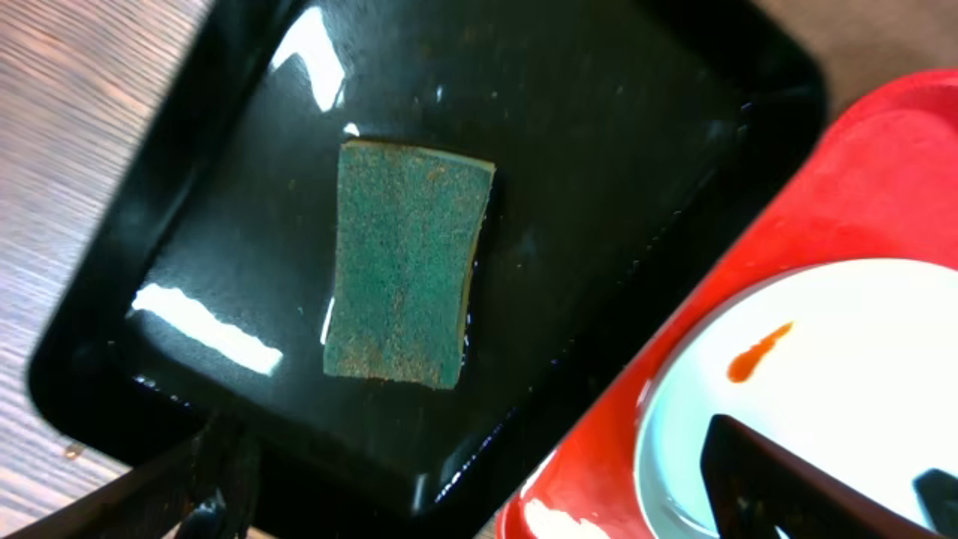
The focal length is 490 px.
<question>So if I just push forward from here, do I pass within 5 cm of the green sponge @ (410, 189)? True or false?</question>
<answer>true</answer>
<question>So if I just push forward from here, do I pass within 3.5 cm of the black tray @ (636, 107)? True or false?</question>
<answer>false</answer>
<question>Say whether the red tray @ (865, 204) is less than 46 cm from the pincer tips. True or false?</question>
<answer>true</answer>
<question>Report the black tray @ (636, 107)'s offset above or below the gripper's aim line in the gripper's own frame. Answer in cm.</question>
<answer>4.5 cm up</answer>
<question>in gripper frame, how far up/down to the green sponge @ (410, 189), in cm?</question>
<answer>2.1 cm up</answer>
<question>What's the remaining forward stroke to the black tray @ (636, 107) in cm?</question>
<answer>about 13.5 cm</answer>
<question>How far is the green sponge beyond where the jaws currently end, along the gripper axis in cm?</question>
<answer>about 9.9 cm</answer>
